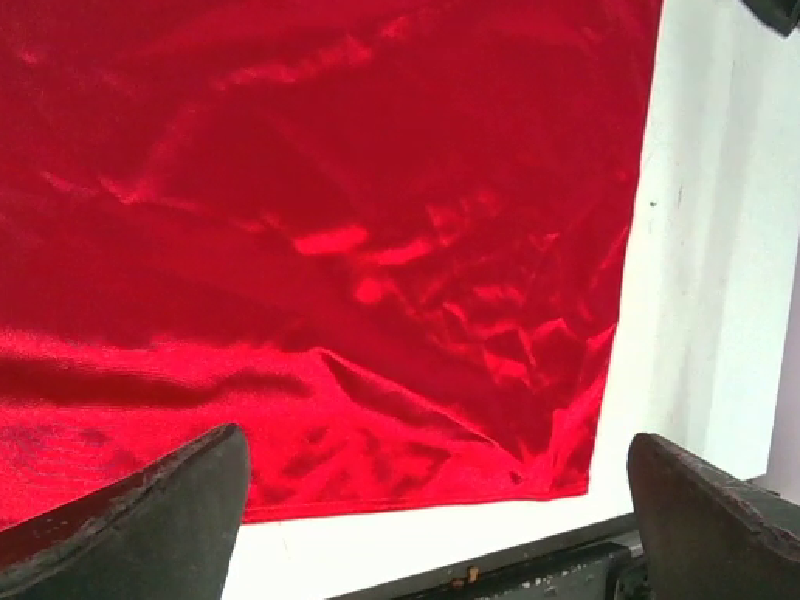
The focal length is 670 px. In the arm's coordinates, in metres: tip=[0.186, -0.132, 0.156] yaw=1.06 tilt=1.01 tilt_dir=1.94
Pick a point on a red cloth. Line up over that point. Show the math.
Red cloth: at (169, 213)
Where the gripper would land: (154, 367)
Error right in the picture ≈ 0.010 m
Error up in the picture ≈ 0.058 m
Picture right, in the arm's axes = (cos(yaw), sin(yaw)) = (cos(1.06), sin(1.06)) = (0.489, 0.872)
Picture up, in the arm's axes = (-sin(yaw), cos(yaw)) = (-0.872, 0.489)
Move = error right × picture right + error up × picture up = 0.010 × (0.489, 0.872) + 0.058 × (-0.872, 0.489) = (-0.046, 0.037) m
New position = tip + move = (0.186, -0.132) + (-0.046, 0.037) = (0.140, -0.095) m
Length of the move = √((-0.046)² + 0.037²) = 0.059 m
Lined up before moving (within 0.02 m)? 0.059 ≥ 0.02, so no
